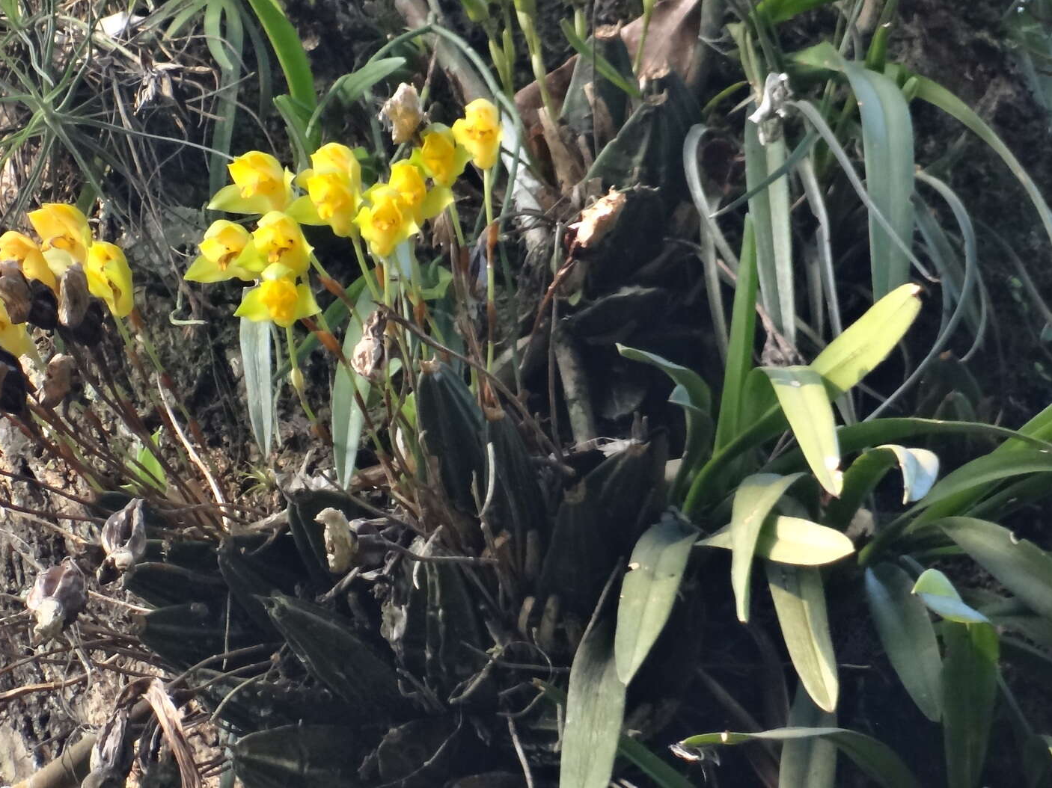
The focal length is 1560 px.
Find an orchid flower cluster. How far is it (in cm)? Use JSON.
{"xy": [331, 209], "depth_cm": 62.8}
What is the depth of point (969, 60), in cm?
75.3
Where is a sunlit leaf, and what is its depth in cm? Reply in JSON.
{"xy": [905, 635], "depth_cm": 59.6}
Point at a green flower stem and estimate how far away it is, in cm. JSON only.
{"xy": [490, 272], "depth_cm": 64.7}
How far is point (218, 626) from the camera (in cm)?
67.5
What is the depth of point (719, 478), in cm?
63.5
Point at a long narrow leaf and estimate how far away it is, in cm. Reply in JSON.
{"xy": [885, 171], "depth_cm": 65.9}
